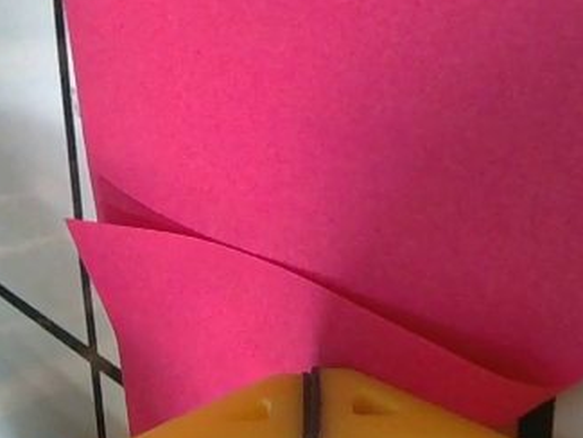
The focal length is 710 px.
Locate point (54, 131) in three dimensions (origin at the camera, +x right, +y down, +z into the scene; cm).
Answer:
(-4.9, -1.8, 14.5)

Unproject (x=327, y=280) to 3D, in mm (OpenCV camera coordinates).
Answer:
(5, 8, 91)

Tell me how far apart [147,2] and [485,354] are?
6.9 cm

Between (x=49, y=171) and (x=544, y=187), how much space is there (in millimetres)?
113

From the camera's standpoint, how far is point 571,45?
0.062 meters

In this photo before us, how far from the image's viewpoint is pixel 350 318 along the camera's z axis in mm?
88

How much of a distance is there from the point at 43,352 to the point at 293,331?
0.102 metres

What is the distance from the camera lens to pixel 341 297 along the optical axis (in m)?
0.089

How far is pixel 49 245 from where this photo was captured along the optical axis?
160mm

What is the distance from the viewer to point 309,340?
9.5cm

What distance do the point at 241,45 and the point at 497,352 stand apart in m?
0.049

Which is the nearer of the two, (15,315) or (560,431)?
(560,431)

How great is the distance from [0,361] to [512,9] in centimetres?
18.2

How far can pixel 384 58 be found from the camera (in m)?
0.076

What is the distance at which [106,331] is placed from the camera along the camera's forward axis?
0.149m

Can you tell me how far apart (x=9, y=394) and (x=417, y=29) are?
0.174 m

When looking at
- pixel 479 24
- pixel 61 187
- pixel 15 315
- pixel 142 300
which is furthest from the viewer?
pixel 15 315

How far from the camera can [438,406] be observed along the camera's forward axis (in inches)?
3.29

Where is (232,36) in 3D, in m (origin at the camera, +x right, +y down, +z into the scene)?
(-0.008, -0.024, 0.093)

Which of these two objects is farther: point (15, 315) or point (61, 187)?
point (15, 315)

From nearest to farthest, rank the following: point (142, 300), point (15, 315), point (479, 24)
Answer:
point (479, 24)
point (142, 300)
point (15, 315)

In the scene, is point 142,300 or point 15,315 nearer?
point 142,300

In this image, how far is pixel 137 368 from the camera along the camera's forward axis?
0.132 m
